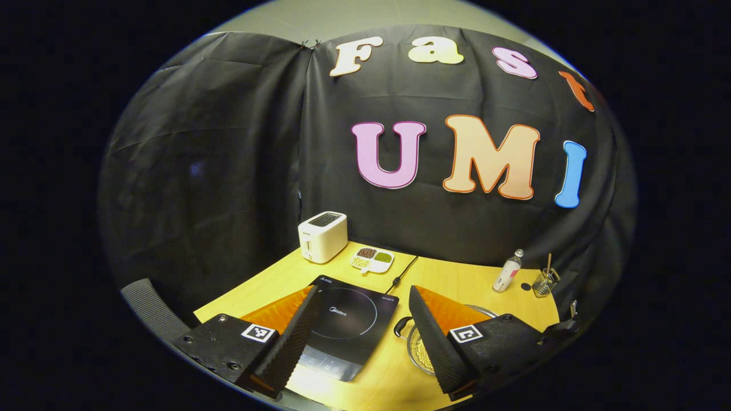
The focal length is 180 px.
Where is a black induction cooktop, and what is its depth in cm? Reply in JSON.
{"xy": [351, 319], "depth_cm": 36.3}
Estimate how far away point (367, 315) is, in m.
0.381
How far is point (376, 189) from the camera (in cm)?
72.8
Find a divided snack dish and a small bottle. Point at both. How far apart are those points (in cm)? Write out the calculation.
Divided snack dish: at (372, 260), depth ~ 69.0 cm
Small bottle: at (508, 271), depth ~ 42.0 cm
Gap in the image plane ~ 43.1 cm
Depth gap = 69.0 - 42.0 = 27.0 cm
Distance = sqrt(gap in the image plane**2 + depth gap**2) = sqrt(43.1**2 + 27.0**2) = 50.9 cm
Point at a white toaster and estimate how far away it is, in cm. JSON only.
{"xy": [322, 236], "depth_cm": 63.1}
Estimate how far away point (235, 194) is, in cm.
59.4
